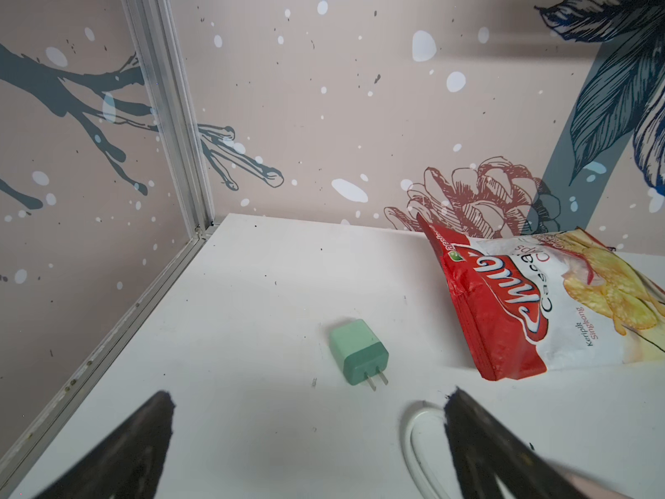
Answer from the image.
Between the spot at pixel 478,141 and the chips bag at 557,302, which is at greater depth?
spot at pixel 478,141
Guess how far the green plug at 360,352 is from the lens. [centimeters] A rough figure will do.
26
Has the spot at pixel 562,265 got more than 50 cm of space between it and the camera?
Nope
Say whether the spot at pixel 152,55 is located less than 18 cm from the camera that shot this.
Nope
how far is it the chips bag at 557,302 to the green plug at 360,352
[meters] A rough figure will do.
0.21
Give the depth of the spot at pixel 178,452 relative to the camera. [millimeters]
213
